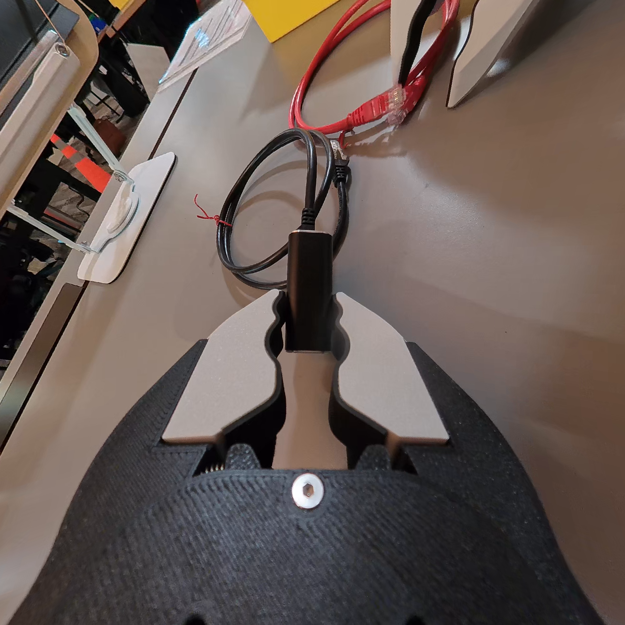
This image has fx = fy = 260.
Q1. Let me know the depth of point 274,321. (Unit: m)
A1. 0.103 meters

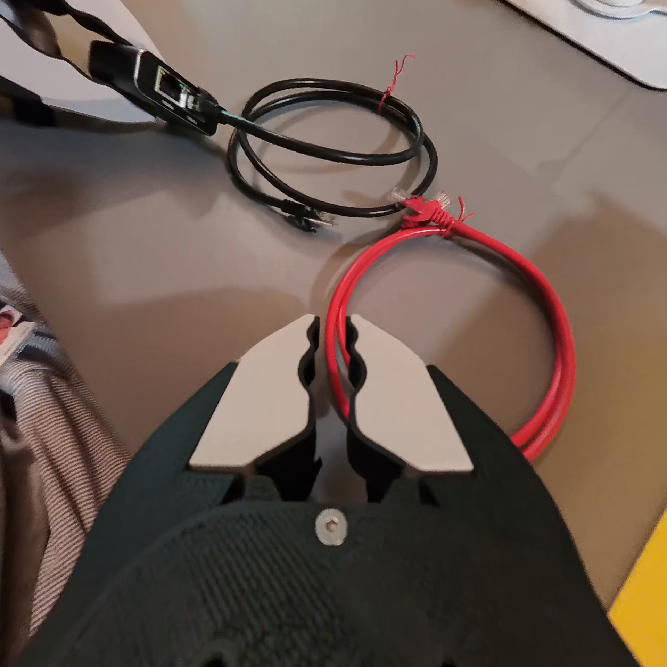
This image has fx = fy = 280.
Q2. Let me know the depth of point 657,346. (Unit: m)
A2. 0.177 meters

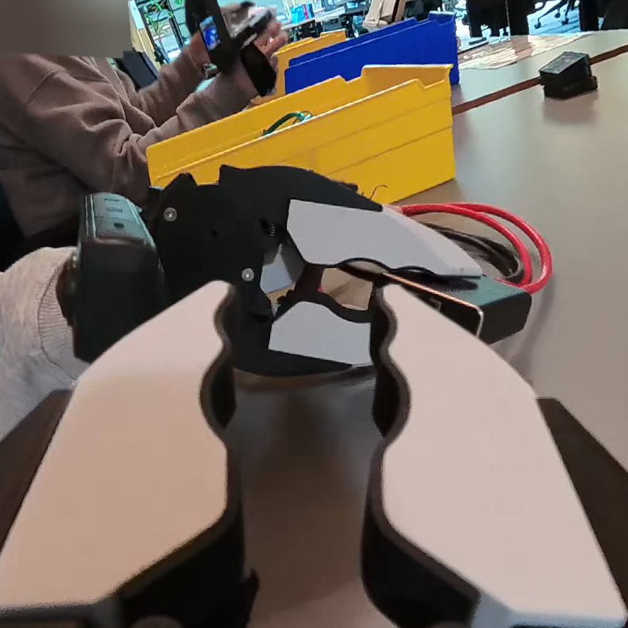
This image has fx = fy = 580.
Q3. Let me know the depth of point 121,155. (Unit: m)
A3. 1.010 meters

